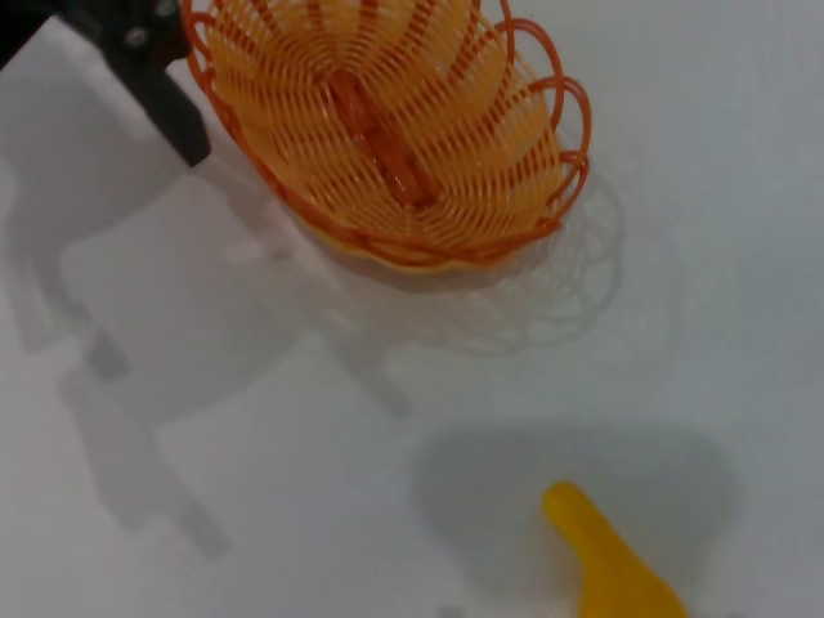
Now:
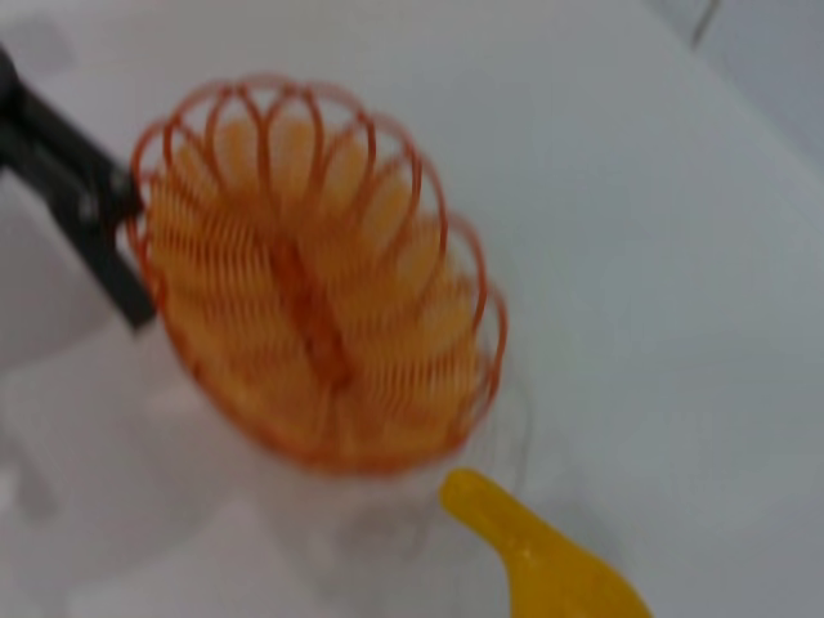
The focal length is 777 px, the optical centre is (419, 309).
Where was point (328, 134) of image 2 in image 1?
out of view
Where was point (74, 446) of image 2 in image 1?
[172, 289]
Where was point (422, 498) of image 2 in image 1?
[520, 304]
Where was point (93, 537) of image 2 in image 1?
[204, 367]
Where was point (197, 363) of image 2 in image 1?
[277, 182]
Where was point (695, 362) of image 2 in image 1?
[794, 145]
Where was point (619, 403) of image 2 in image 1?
[716, 194]
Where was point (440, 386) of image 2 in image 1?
[525, 188]
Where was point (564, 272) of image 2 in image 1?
[640, 74]
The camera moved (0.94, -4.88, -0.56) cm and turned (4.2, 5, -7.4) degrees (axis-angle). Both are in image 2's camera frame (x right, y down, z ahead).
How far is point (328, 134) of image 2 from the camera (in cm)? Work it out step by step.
In image 1: out of view, so can't triangulate
Estimated depth ≈ 34.0 cm
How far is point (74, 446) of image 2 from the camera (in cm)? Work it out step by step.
In image 1: (172, 289)
Lens distortion: small
Without the rotation = (172, 289) rotated by (-4.2, -5, 7.4) degrees = (97, 309)
Parallax in y = 309 - 446 = -137 px
Pixels from centre = 309 - 309 = 0 px
Depth = (focal length * move down - pixels from centre * move ahead) / parallax = (777 * (-4.88) - 0 * (-0.56)) / (-137) = (-3791.76 - 0) / (-137) = -3791.76 / (-137) = 27.7 cm
